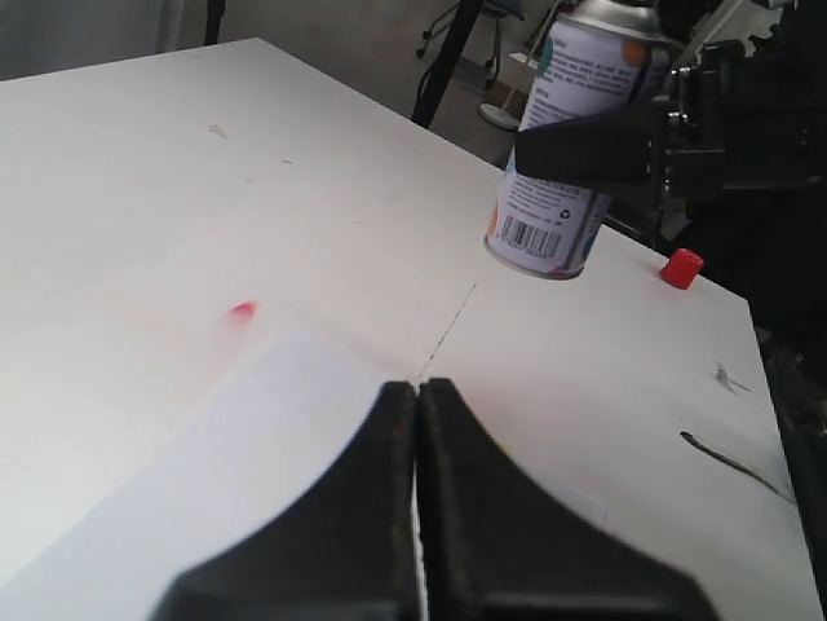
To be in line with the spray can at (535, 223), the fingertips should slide 5.4 cm to the right.
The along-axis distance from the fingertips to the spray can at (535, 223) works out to 17.3 cm.
